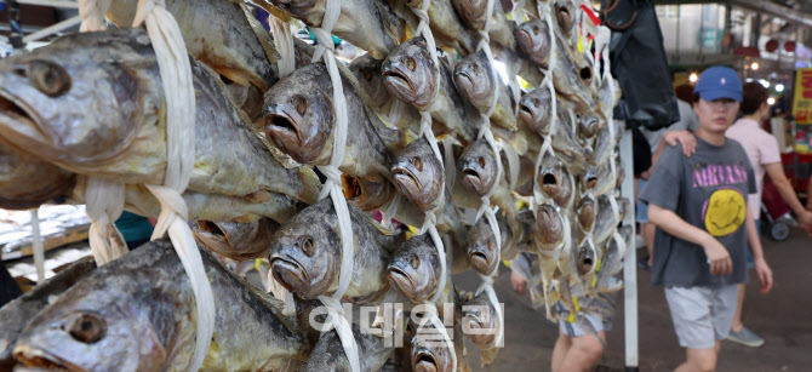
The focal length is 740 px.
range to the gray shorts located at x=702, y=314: 3.17 meters.
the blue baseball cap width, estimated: 0.19 meters.
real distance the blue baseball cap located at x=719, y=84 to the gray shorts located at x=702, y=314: 0.99 meters.
